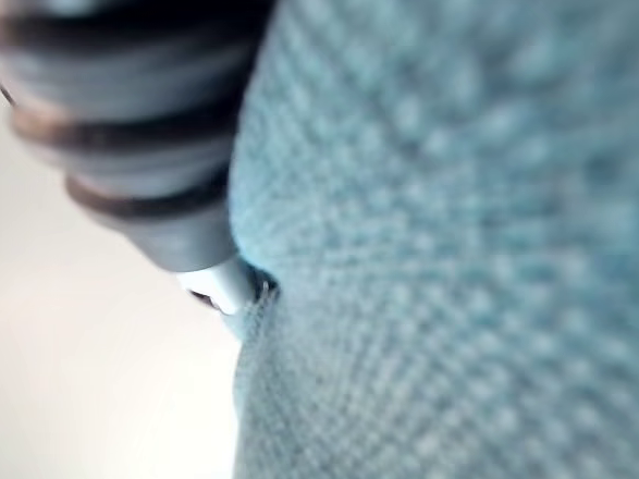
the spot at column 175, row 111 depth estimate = 8 cm
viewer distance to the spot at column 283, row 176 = 6 cm
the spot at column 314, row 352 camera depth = 7 cm
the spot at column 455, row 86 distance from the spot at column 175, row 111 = 6 cm
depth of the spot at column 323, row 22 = 6 cm
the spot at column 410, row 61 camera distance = 7 cm
